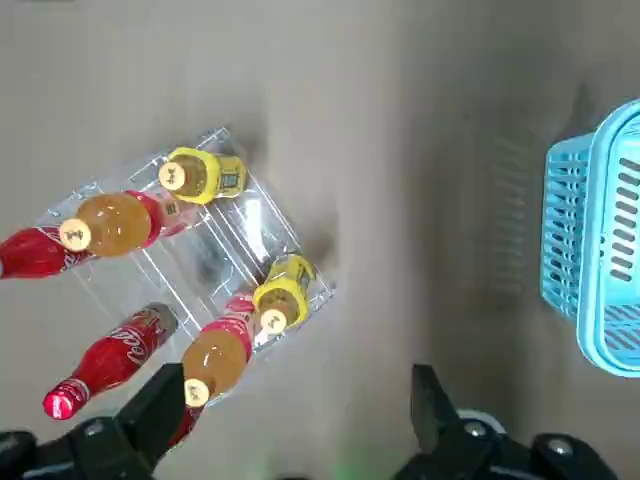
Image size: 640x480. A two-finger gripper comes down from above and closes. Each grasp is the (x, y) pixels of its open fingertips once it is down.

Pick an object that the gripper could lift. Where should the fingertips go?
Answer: [[168, 147], [192, 212]]

